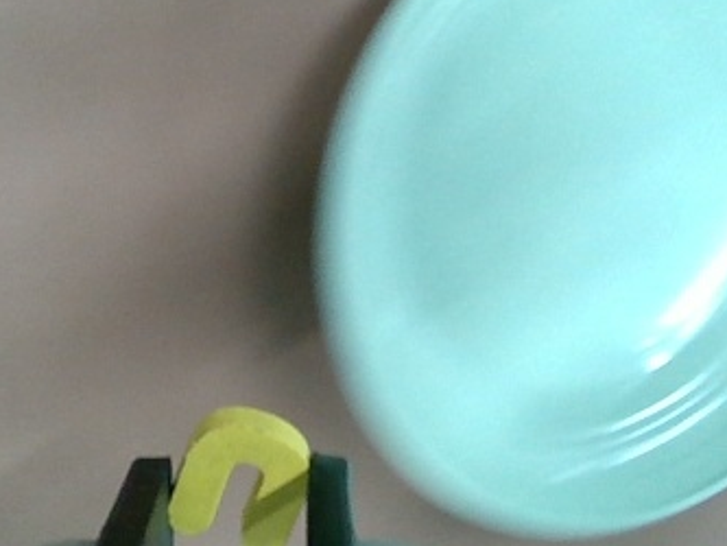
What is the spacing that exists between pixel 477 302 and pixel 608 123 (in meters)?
0.07

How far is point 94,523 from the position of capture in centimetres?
23.8

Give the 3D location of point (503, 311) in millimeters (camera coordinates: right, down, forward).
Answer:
(42, 11, 260)

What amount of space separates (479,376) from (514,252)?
3.9cm

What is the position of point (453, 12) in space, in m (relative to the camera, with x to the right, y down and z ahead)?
(0.024, -0.070, 0.225)

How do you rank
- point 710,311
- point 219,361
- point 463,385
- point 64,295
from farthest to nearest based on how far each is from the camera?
point 710,311
point 463,385
point 219,361
point 64,295

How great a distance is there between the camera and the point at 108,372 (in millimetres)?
228

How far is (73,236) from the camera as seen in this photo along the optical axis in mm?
214

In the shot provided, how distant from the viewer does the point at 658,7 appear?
0.25 meters

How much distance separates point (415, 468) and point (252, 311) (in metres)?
0.07

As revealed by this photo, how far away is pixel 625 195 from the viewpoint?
26.6cm

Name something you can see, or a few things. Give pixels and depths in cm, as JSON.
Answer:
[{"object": "green plate", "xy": [621, 177], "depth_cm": 26.4}]

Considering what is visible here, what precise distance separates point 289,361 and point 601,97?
0.396 feet

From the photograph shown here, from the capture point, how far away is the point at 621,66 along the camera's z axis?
0.25 metres

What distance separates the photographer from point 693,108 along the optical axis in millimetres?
266

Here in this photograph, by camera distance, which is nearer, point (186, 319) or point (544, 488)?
point (186, 319)

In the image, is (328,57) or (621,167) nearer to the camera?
(328,57)

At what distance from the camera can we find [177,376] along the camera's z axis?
0.23 metres
